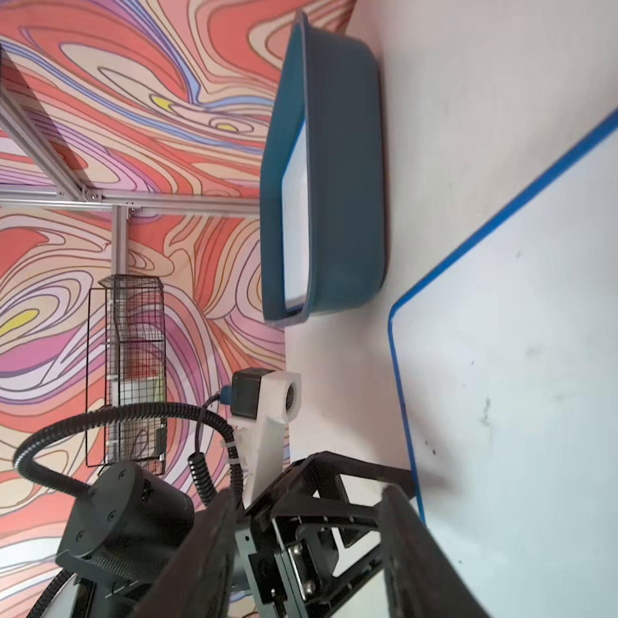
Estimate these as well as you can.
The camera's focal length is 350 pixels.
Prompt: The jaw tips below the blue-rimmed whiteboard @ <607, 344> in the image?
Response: yes

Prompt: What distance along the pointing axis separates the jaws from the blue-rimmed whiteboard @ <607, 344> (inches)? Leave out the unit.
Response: 1.9

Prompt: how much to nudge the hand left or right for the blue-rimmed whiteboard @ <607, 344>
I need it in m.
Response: right by 0.108

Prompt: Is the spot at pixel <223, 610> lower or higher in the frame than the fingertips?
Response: lower

